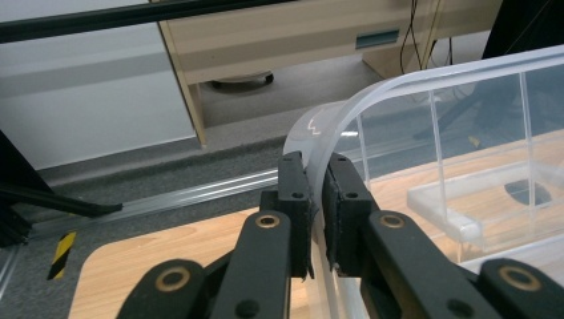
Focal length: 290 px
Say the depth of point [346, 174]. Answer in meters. 0.089 m.
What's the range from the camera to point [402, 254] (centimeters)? 5.9 cm.
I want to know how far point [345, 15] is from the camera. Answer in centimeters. 115.3 cm.
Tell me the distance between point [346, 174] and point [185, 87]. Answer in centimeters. 116.8 cm.
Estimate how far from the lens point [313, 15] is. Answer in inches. 44.1 in.
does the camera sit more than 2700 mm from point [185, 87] No.
